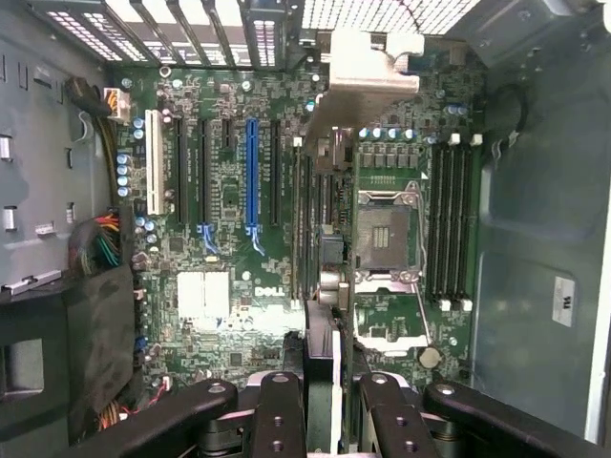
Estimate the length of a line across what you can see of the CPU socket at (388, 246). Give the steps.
True size: about 8.8 cm
Endpoints: (388, 191), (388, 289)
Size in the image = 289 - 191 = 98 px
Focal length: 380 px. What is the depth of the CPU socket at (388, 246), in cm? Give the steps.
Depth = focal length * true size / size in the image = 380 * 8.8 / 98 = 34.1 cm
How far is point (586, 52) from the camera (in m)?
0.213
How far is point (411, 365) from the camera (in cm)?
35.7
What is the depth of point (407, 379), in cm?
35.9
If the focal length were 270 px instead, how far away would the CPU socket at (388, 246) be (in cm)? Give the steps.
Depth = focal length * true size / size in the image = 270 * 8.8 / 98 = 24.2 cm
